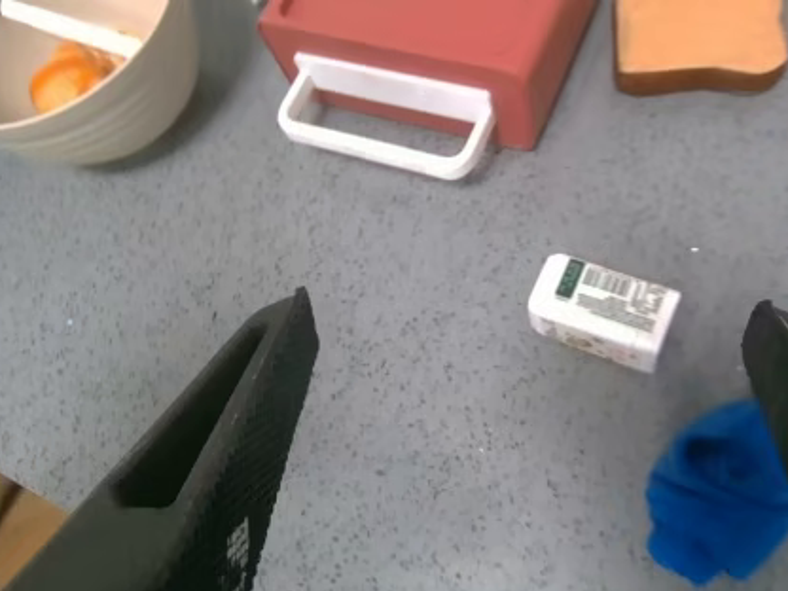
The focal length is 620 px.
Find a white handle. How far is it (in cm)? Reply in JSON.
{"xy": [404, 91], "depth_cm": 42.5}
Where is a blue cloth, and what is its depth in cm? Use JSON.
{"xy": [720, 499], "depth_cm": 29.7}
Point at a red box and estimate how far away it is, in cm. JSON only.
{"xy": [497, 46], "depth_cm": 37.8}
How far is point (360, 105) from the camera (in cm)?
47.0
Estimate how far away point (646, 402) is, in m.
0.372
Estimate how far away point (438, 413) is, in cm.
38.9
